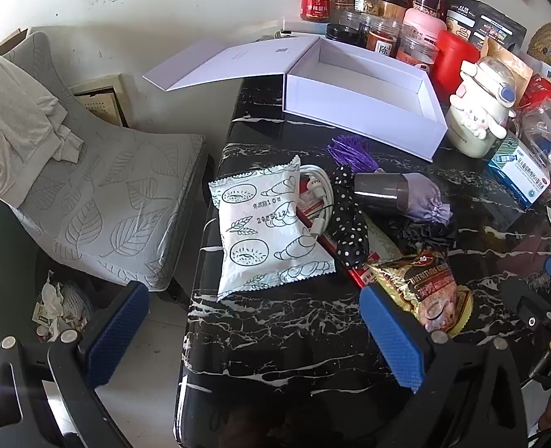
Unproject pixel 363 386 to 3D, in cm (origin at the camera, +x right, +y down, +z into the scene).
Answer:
(7.1, 12.9, 16.1)

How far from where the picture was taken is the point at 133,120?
0.757 metres

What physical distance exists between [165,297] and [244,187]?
51.0cm

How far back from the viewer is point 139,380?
0.723m

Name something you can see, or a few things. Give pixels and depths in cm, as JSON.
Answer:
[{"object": "cereal sachet", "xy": [424, 286], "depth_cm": 16.5}, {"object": "white bread packet", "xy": [263, 228], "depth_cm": 18.5}, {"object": "grey cushioned chair", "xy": [95, 187], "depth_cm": 55.7}, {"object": "dark cylinder", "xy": [380, 187], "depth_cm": 21.2}, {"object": "black marble table", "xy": [279, 344], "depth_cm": 17.9}, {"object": "polka-dot scrunchie", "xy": [347, 221], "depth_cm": 20.7}]

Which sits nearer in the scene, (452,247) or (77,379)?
(77,379)

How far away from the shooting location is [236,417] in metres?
0.145

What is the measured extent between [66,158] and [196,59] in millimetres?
477

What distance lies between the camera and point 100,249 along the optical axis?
0.491 meters

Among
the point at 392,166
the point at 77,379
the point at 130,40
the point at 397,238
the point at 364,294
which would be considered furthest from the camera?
the point at 130,40

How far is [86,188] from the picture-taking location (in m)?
0.544

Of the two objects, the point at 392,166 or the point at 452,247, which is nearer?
the point at 452,247

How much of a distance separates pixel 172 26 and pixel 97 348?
29.60 inches

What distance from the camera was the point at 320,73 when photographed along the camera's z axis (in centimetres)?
40.9

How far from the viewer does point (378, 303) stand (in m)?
0.095

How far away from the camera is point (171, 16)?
46.1cm

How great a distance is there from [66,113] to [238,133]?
0.631m

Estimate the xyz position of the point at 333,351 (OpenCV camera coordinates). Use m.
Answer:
(0.047, 0.100, 0.177)
